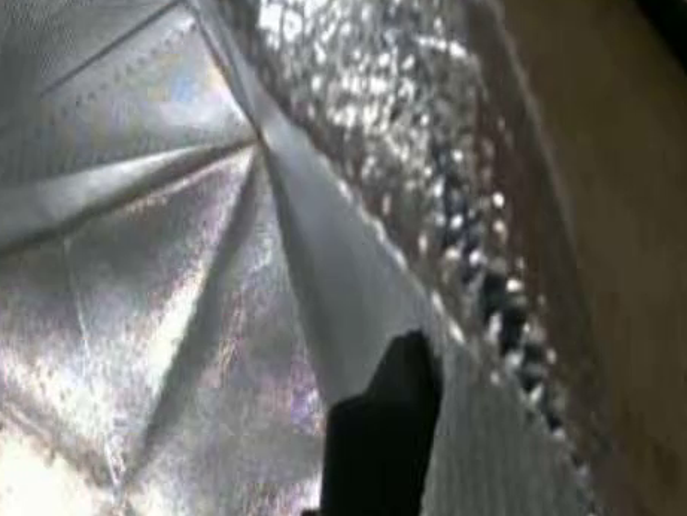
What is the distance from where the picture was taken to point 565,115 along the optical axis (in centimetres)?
86.4

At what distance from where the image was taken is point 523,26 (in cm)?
92.4

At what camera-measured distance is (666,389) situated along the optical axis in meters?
0.704

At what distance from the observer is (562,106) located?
87.1 cm

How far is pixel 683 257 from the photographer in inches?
30.92

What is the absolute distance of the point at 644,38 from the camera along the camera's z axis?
937 millimetres
